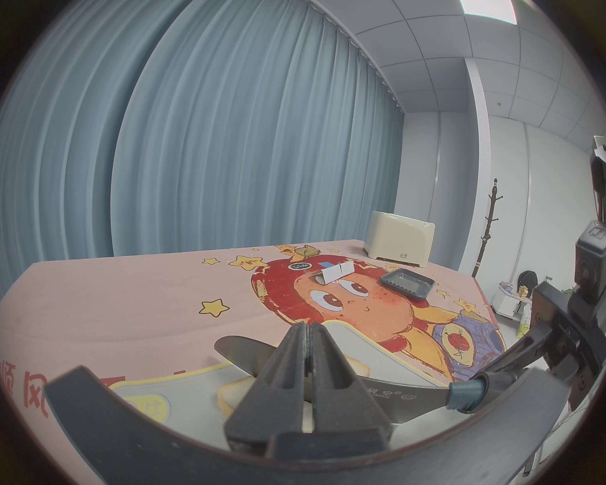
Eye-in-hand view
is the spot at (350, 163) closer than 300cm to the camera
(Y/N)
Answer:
Y
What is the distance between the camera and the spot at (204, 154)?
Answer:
67.4cm
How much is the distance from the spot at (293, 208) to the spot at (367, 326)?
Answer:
100.0cm
